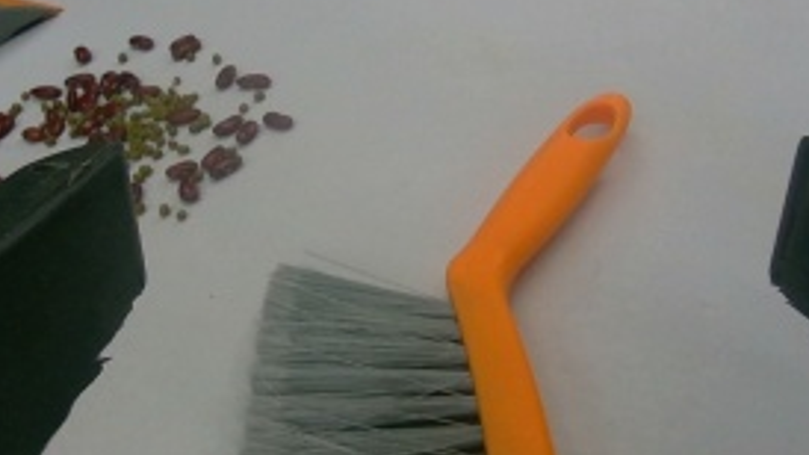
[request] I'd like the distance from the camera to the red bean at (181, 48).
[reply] 13.7 in
